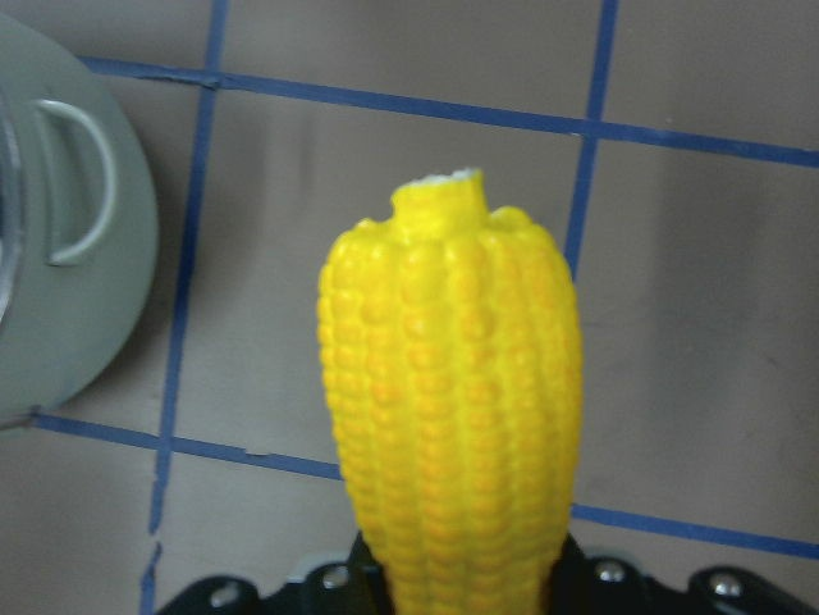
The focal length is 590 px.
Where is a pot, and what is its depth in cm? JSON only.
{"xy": [78, 204], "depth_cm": 27.7}
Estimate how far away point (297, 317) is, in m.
0.385
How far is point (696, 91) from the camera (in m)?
0.361
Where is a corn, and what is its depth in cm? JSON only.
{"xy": [451, 332], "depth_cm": 10.4}
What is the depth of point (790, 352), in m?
0.365
